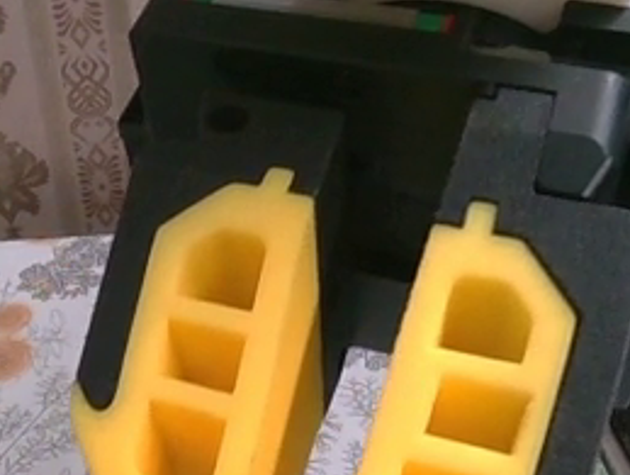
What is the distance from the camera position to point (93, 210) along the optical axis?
2.276 feet

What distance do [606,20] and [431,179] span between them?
0.031m

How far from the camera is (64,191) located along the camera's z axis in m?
0.683

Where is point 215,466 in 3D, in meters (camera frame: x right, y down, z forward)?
(-0.012, 0.028, 0.112)

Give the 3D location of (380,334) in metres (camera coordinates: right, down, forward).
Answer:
(0.012, 0.018, 0.173)

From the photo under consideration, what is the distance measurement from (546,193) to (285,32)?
0.140 ft

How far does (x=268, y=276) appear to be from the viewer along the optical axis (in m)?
0.121

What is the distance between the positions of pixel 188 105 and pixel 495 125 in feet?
0.151

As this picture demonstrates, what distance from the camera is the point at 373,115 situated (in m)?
0.137

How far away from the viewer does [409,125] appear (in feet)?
0.448

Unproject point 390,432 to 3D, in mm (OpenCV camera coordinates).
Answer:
(9, 23, 111)

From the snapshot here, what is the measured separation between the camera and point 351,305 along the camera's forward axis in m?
0.167

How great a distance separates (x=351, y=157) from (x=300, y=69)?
16 mm

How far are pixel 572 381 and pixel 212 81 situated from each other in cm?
6.6

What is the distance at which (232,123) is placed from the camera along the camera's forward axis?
0.137 meters

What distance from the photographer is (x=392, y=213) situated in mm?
153

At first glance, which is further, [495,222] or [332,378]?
[332,378]

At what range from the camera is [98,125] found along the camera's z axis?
66.1cm

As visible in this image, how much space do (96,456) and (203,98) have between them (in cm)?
5.5
